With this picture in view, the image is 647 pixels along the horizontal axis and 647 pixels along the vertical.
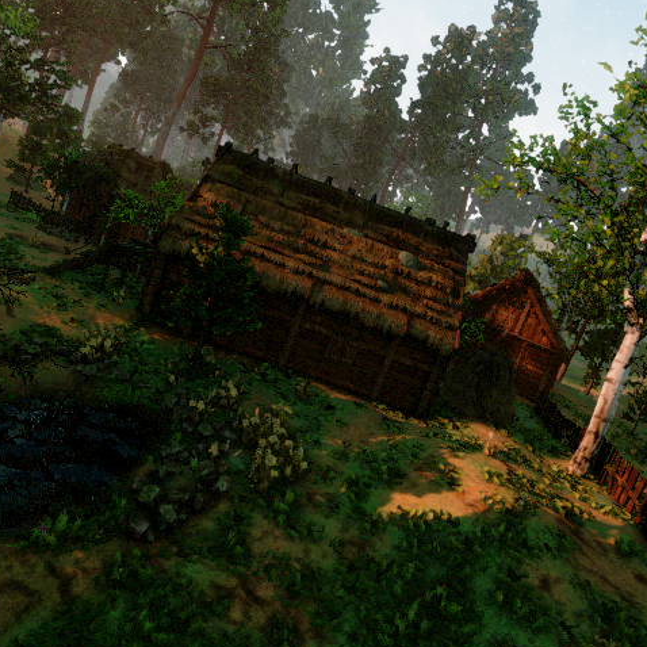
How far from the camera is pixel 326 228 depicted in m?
18.6

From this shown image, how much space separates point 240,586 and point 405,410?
35.0 ft

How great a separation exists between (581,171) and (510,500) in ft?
45.2

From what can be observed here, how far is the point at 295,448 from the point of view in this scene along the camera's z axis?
14.0 meters

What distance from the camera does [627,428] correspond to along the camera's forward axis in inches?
1197

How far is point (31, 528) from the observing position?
9.04 m

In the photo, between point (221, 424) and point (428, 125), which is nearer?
point (221, 424)

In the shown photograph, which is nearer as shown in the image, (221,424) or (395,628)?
(395,628)

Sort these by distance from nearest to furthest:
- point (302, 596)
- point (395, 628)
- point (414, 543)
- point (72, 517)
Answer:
point (395, 628)
point (302, 596)
point (72, 517)
point (414, 543)

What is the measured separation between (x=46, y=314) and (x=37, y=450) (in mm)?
6505

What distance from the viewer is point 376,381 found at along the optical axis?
17809mm

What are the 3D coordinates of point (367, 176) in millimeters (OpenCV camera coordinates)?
(7620, -25099, 71843)

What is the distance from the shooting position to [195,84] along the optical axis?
77085mm

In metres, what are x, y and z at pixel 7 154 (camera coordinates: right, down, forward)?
(-35.98, -19.48, 51.31)

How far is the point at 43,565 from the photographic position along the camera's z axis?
26.4ft

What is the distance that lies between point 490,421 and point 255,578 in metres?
12.2

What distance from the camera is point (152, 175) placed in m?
32.2

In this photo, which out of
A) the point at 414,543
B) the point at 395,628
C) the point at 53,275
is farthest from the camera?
the point at 53,275

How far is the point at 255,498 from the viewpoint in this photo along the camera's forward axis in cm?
1135

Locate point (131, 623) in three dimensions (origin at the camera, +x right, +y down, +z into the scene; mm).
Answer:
(-2855, 4496, 7067)

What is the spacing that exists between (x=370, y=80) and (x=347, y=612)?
78696 millimetres

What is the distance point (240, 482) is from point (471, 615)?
6297 millimetres
